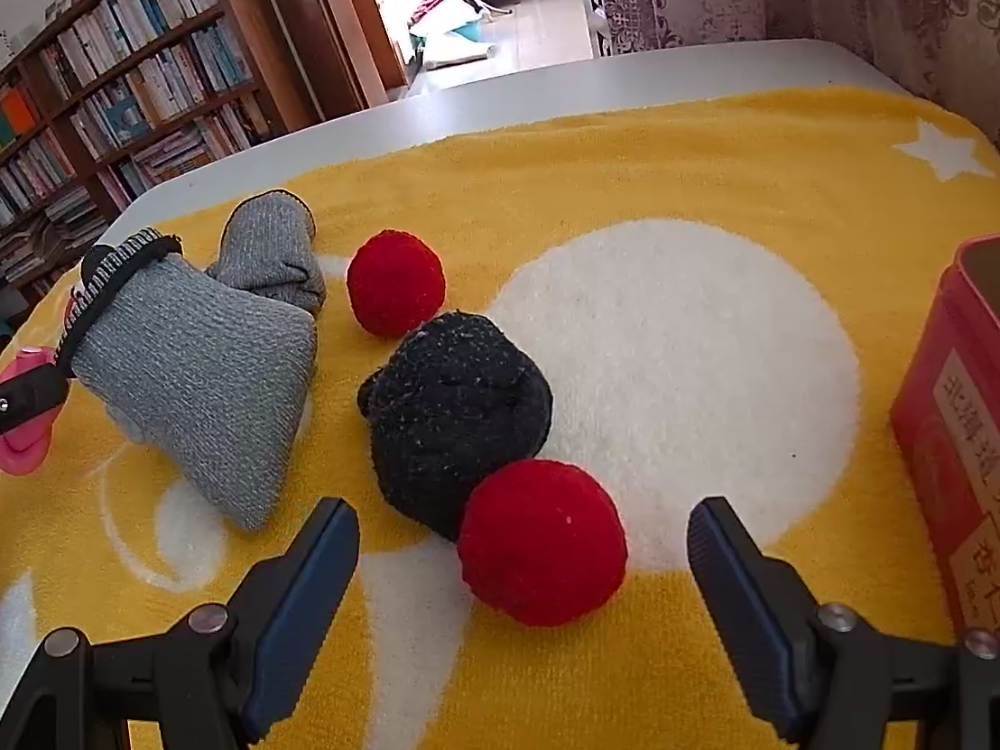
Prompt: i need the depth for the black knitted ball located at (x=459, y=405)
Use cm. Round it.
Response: Maybe 13 cm.

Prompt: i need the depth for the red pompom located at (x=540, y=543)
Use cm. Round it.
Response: Maybe 11 cm.

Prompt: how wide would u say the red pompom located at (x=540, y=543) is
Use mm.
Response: Best guess: 36 mm.

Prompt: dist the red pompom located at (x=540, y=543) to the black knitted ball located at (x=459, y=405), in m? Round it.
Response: approx 0.04 m

